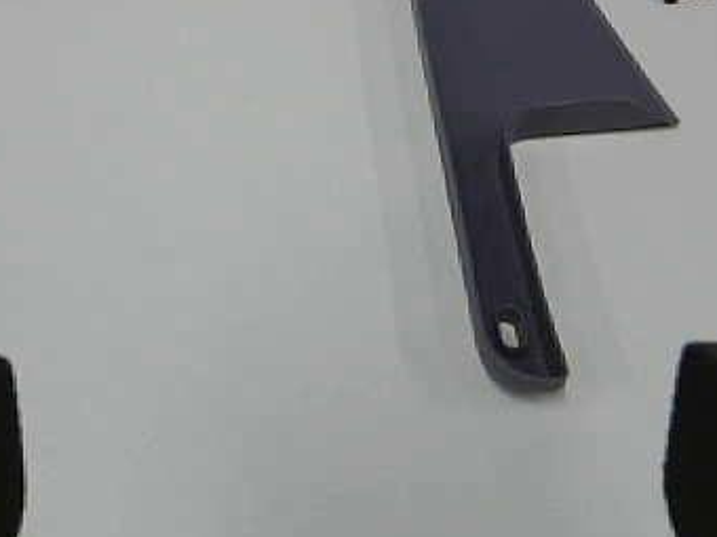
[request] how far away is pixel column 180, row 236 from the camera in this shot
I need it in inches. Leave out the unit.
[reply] 18.3
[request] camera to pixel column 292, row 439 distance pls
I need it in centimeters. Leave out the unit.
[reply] 40.4
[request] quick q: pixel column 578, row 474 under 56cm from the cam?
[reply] yep
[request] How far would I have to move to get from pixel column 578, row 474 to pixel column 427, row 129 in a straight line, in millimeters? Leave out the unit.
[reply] 186
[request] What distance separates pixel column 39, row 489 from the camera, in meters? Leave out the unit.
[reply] 0.395
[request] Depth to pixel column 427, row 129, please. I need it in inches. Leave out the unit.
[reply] 19.8
